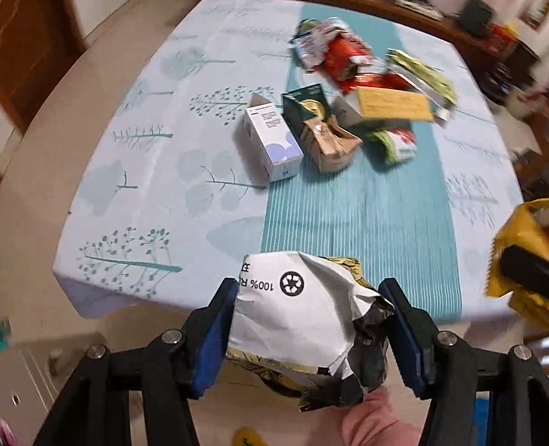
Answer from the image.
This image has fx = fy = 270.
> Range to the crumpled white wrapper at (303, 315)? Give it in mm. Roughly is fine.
86
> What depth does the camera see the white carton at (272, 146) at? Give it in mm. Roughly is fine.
270
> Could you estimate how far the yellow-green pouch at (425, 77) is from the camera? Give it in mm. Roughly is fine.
351
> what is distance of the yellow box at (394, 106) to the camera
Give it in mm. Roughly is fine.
287
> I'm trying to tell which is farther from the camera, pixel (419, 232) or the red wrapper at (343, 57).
red wrapper at (343, 57)
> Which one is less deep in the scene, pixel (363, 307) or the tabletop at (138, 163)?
pixel (363, 307)
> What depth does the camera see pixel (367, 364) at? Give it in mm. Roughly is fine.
83
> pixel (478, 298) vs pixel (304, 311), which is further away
pixel (478, 298)
